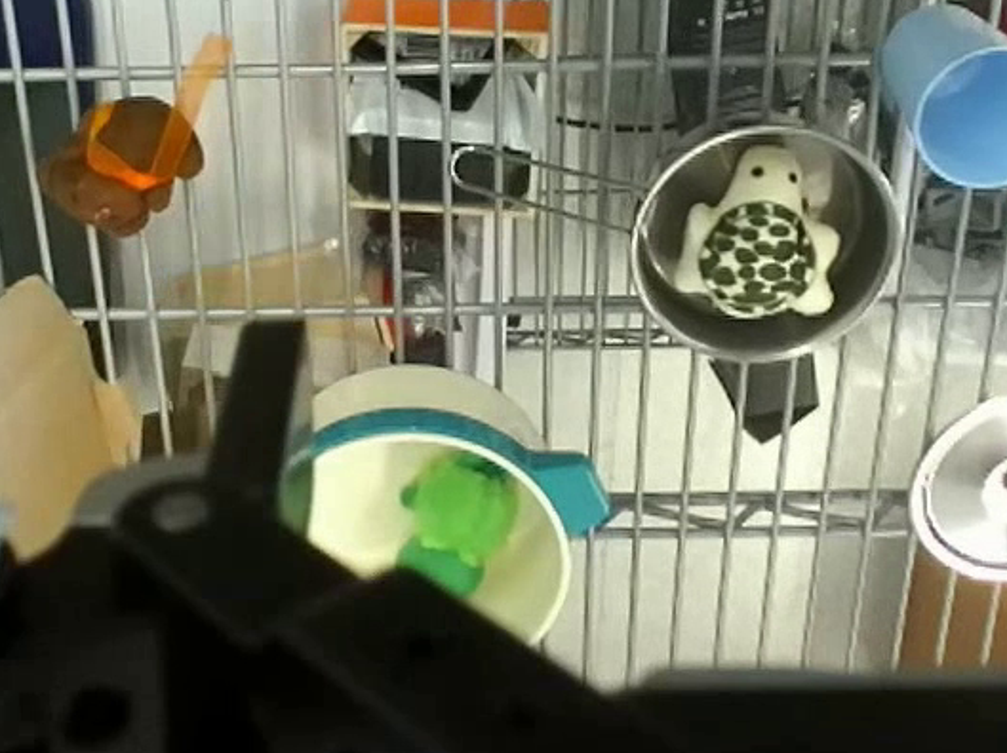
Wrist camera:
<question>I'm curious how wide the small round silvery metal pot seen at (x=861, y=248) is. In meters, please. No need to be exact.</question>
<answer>About 0.10 m, judging by the image.</answer>
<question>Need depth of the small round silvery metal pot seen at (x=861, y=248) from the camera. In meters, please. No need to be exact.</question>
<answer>It's roughly 0.55 m from the lens.</answer>
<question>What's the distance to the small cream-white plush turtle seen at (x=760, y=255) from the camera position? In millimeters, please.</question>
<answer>Roughly 547 mm from the viewpoint.</answer>
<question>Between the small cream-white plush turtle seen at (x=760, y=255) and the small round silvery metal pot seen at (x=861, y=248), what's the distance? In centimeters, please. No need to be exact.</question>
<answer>Straight line: 4 cm.</answer>
